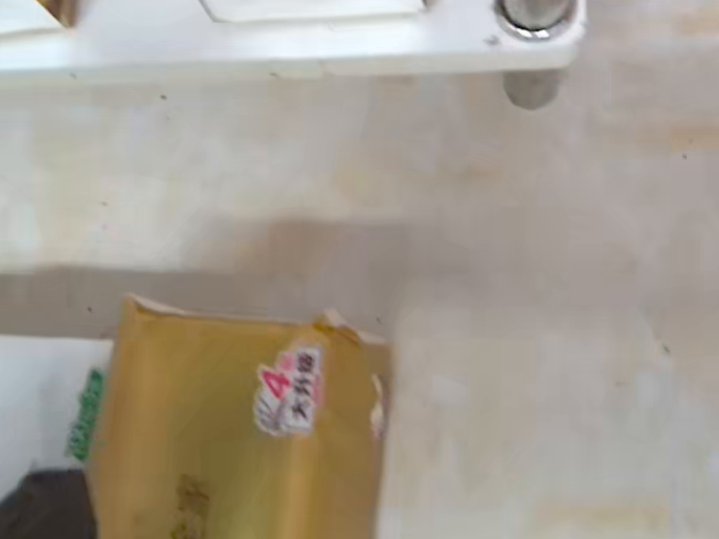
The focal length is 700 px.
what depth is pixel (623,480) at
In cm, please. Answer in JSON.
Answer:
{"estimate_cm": 27.7}
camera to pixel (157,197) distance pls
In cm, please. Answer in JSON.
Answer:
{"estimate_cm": 34.0}
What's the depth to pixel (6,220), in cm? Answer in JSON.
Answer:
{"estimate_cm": 35.2}
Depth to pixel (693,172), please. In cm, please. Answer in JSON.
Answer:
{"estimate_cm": 29.4}
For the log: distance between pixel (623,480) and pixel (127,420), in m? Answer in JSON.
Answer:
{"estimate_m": 0.178}
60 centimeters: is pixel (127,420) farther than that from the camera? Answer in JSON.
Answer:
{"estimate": false}
